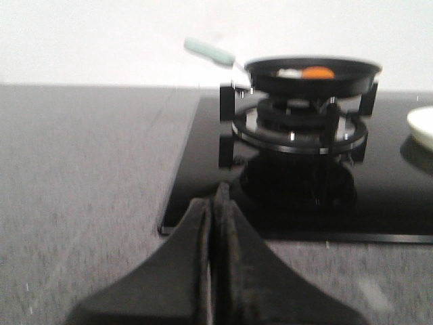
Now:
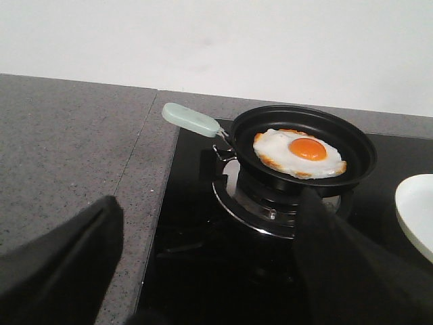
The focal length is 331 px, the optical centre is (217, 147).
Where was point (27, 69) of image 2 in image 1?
[59, 77]
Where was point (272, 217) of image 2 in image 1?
[292, 138]
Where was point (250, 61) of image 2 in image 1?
[258, 51]
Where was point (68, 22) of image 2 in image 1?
[97, 29]
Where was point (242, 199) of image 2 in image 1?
[262, 131]
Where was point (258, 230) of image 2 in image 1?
[279, 148]
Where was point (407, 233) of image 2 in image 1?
[423, 138]
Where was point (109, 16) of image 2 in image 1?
[132, 21]
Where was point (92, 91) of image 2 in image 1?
[117, 89]
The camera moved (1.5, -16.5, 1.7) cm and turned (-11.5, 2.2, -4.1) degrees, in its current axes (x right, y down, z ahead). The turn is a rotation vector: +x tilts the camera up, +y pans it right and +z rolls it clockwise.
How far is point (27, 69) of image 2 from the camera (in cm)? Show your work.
Match in image 1: (59, 77)
Lens distortion: small
Corrected for the turn = (59, 77) rotated by (11.5, -2.2, 4.1) degrees = (40, -12)
Disparity in y = -12 - 69 = -81 px
Pixels from centre = -12 - 147 = -159 px
Depth = (focal length × move down - pixels from centre × move ahead) / disparity = (331 × (-16.5) - (-159) × 1.7) / (-81) = (-5461.5 - (-270.3)) / (-81) = -5191.2 / (-81) = 64.1 cm
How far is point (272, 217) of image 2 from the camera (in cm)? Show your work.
Match in image 1: (292, 138)
Lens distortion: small
Corrected for the turn = (292, 138) rotated by (11.5, -2.2, 4.1) degrees = (283, 76)
Disparity in y = 76 - 217 = -141 px
Pixels from centre = 76 - 147 = -71 px
Depth = (focal length × move down - pixels from centre × move ahead) / disparity = (331 × (-16.5) - (-71) × 1.7) / (-141) = (-5461.5 - (-120.7)) / (-141) = -5340.8 / (-141) = 37.9 cm
